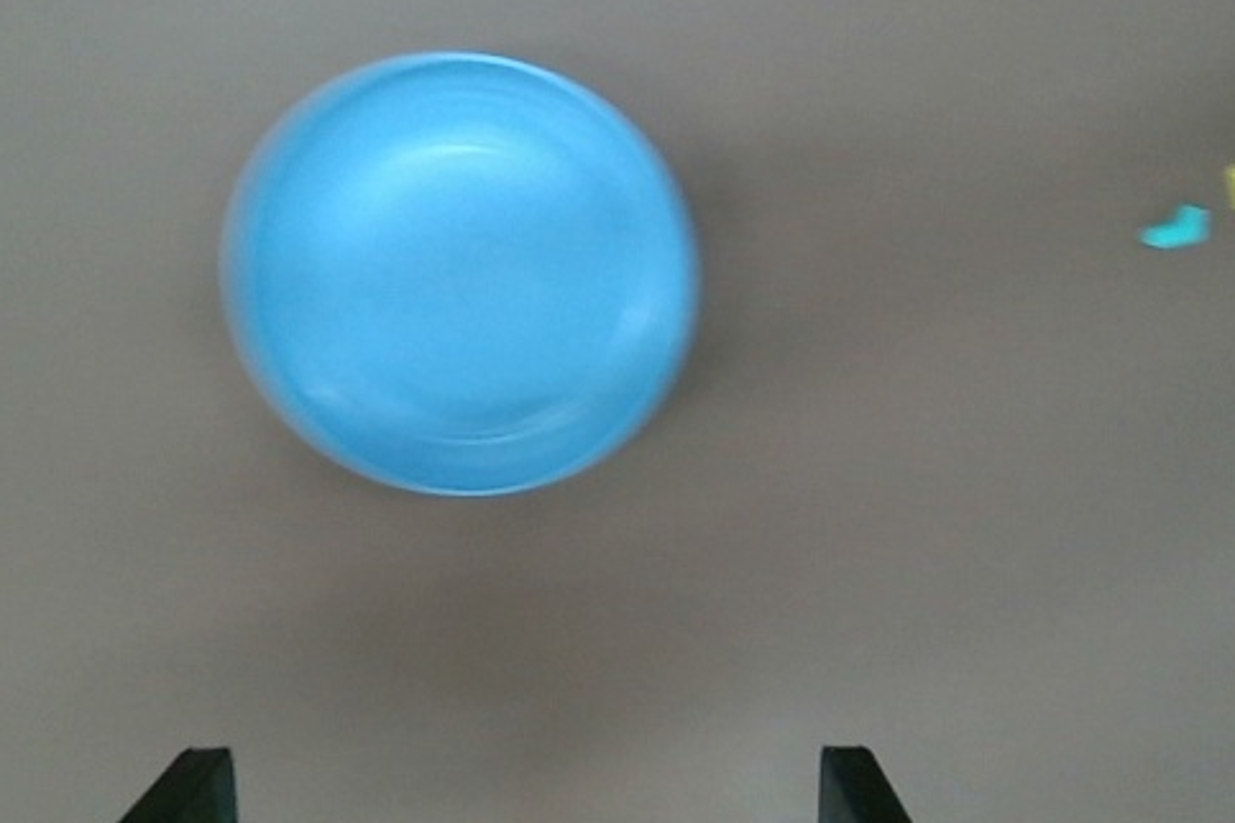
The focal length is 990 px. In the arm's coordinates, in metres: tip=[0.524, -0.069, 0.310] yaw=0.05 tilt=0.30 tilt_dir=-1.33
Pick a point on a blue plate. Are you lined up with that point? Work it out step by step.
Blue plate: at (464, 269)
Where the gripper would land: (527, 279)
Gap right in the picture ≈ -0.028 m
Gap up in the picture ≈ 0.005 m
Picture right, in the arm's axes = (cos(yaw), sin(yaw)) = (cos(0.05), sin(0.05)) = (0.999, 0.050)
Picture up, in the arm's axes = (-sin(yaw), cos(yaw)) = (-0.050, 0.999)
Move = gap right * picture right + gap up * picture up = -0.028 * (0.999, 0.050) + 0.005 * (-0.050, 0.999) = (-0.028, 0.004) m
Target = tip + move = (0.524, -0.069) + (-0.028, 0.004) = (0.496, -0.065) m
Distance to move = sqrt((-0.028)^2 + 0.004^2) = 0.028 m
Lined up (within 0.02 m)? 0.028 >= 0.02, so no
